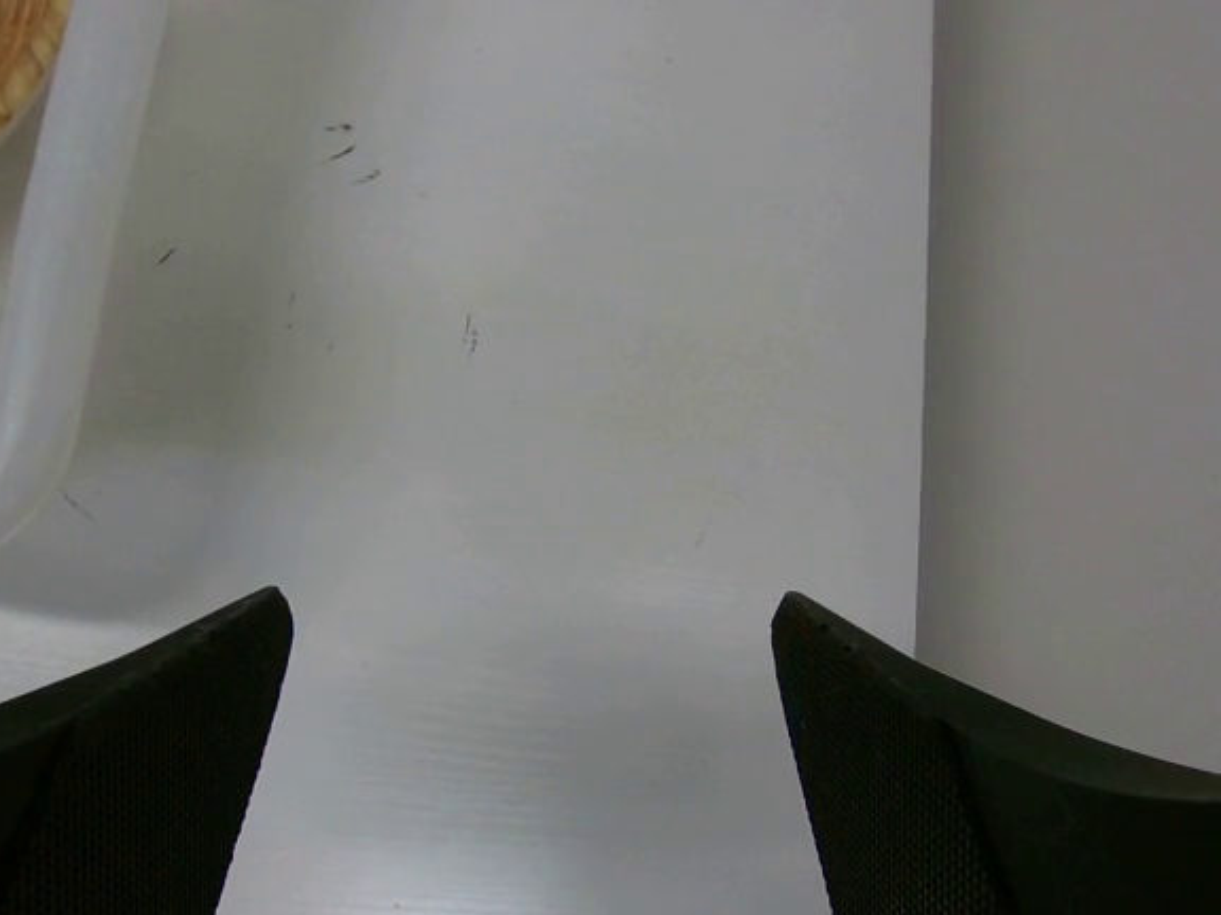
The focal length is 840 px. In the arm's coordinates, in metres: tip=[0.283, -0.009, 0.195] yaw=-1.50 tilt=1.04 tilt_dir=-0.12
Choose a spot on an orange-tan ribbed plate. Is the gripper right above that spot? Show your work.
Orange-tan ribbed plate: at (13, 37)
Going straight down, the gripper lands at: (403, 614)
Offset right in the picture ≈ -0.140 m
Offset up in the picture ≈ 0.189 m
Picture right, in the arm's axes = (cos(yaw), sin(yaw)) = (cos(-1.50), sin(-1.50)) = (0.071, -0.997)
Picture up, in the arm's axes = (-sin(yaw), cos(yaw)) = (0.997, 0.071)
Move = offset right · picture right + offset up · picture up = -0.140 · (0.071, -0.997) + 0.189 · (0.997, 0.071) = (0.178, 0.153) m
Goal = tip + move = (0.283, -0.009) + (0.178, 0.153) = (0.461, 0.144) m
Distance to move = √(0.178² + 0.153²) = 0.235 m
Lined up (within 0.02 m)? 0.235 ≥ 0.02, so no
